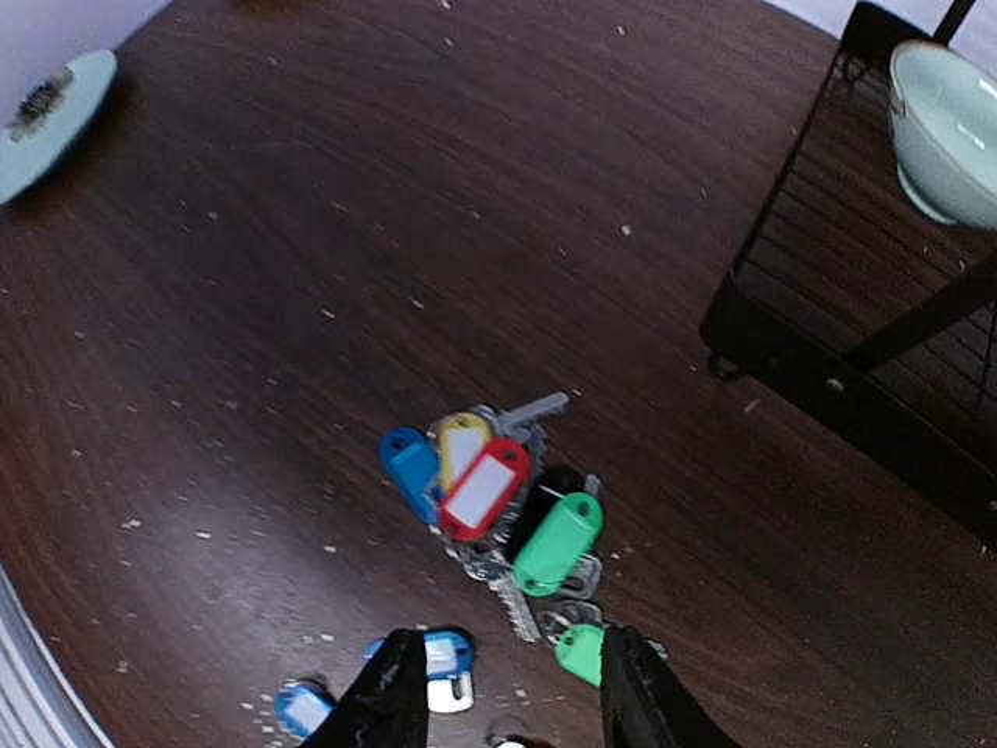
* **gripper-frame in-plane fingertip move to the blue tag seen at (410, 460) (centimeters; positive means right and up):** (-4.4, -4.1)
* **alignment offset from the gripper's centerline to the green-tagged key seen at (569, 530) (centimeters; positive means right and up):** (+2.5, -5.8)
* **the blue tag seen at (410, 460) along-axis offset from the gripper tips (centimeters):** 13.3
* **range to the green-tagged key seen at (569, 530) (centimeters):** 21.1
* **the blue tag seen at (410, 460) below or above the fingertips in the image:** above
